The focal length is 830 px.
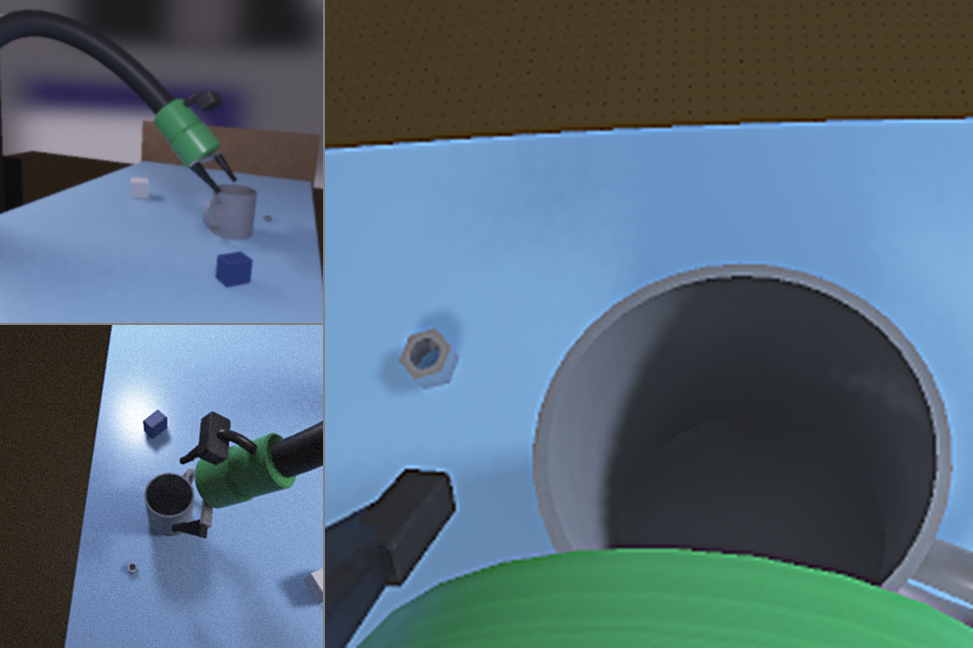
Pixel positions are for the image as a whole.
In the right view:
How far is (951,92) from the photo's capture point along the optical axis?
56.56 inches

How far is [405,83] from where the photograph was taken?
1.609 m

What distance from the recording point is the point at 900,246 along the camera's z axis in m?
0.267

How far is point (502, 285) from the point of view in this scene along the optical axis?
0.913ft

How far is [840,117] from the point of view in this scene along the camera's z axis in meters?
1.435

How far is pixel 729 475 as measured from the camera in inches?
9.21

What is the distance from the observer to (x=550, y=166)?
0.985 feet

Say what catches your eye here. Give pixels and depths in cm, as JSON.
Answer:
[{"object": "nut", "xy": [420, 351], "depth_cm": 26.6}, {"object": "mug", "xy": [766, 441], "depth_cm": 23.7}]
